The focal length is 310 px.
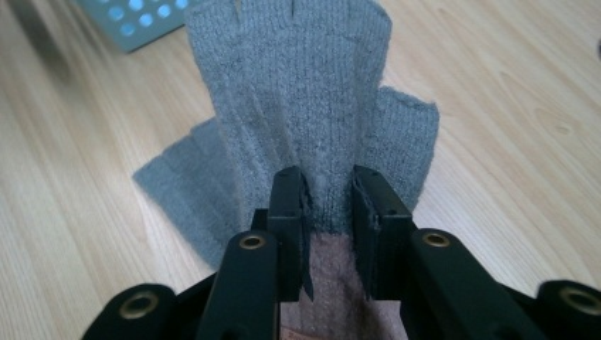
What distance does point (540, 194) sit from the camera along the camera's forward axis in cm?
21.8

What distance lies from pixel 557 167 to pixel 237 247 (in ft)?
0.85

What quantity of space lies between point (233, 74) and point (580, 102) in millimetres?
276

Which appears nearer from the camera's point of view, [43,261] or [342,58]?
[342,58]

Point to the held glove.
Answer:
(305,91)

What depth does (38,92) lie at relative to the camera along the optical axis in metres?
0.23

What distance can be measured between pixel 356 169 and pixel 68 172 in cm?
21.4

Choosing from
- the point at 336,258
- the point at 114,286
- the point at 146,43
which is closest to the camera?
the point at 336,258

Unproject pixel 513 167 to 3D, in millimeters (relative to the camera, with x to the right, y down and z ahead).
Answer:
(157, -1, 224)

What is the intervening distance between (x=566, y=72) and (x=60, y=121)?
397mm

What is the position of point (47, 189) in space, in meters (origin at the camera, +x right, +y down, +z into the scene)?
(-0.174, 0.013, 0.211)

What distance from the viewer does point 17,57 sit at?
0.24 meters

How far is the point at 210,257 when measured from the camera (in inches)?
7.71

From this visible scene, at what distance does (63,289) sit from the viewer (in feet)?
0.63

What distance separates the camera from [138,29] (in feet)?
0.75

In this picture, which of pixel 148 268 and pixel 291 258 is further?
pixel 148 268

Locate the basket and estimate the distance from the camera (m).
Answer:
(135,21), 0.223 m

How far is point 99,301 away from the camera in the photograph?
0.19 metres

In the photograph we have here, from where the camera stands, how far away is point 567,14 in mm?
267
